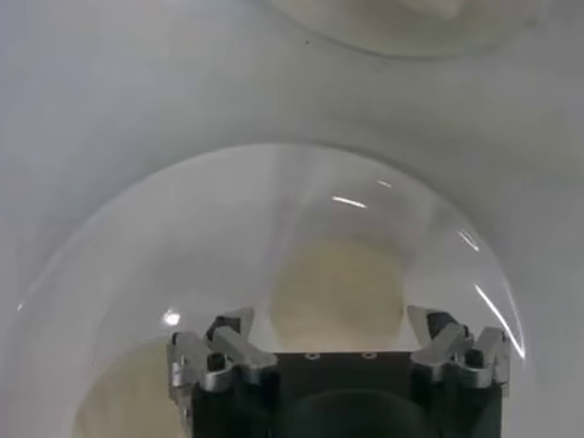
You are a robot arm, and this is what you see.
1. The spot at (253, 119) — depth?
9.5 in
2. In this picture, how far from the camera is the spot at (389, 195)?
9.2 in
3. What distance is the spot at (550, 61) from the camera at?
10.2 in
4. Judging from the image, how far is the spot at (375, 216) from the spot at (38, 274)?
7.9 in
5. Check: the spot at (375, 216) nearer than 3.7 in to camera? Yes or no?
No
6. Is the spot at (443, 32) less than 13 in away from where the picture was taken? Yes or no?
Yes
